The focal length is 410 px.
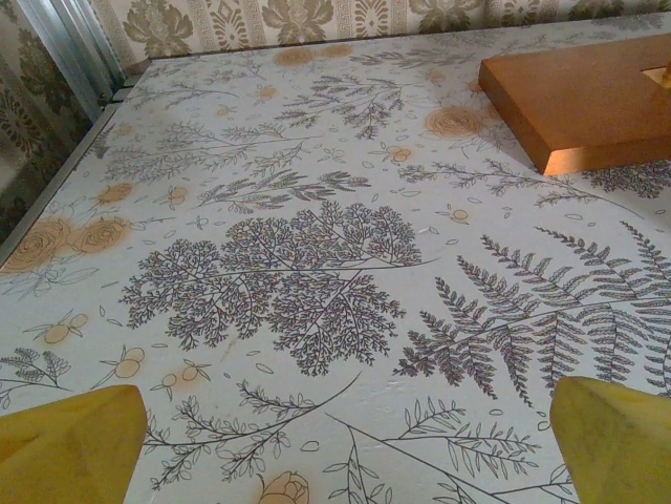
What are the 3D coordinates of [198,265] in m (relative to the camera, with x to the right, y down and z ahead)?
(-0.076, 0.007, 0.221)

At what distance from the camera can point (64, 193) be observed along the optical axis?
0.911ft

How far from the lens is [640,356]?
0.164 m

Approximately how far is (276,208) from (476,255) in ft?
0.386

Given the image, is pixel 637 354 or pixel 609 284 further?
pixel 609 284

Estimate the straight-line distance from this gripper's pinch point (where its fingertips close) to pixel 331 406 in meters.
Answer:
0.075

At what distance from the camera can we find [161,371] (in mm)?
181

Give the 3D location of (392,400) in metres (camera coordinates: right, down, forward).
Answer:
(0.021, 0.059, 0.162)

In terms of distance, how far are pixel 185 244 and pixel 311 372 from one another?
111 millimetres

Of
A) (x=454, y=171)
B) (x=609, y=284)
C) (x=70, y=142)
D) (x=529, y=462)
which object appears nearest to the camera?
(x=529, y=462)

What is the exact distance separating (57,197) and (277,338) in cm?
20.2

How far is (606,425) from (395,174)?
0.197 meters

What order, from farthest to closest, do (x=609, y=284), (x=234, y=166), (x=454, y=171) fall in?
(x=234, y=166), (x=454, y=171), (x=609, y=284)

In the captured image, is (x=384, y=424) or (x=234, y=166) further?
(x=234, y=166)

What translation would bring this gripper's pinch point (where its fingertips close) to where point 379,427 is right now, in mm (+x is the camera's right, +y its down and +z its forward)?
(14, 33, 63)

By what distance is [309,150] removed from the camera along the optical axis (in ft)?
0.923

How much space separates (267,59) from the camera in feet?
1.268

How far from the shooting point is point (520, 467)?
5.60 inches

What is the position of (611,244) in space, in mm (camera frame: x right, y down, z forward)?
(137, -4, 203)

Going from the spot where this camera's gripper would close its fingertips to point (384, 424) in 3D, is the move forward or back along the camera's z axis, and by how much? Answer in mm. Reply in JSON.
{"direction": "forward", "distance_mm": 63}

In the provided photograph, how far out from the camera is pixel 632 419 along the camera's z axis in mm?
70

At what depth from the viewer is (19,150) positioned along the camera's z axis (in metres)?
0.346

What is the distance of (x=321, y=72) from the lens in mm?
357

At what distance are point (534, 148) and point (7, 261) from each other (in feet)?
1.057

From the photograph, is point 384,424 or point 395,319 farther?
point 395,319

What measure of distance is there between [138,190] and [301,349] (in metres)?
0.169

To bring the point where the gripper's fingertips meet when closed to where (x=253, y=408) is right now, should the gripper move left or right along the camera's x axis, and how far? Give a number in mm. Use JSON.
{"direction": "left", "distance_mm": 37}
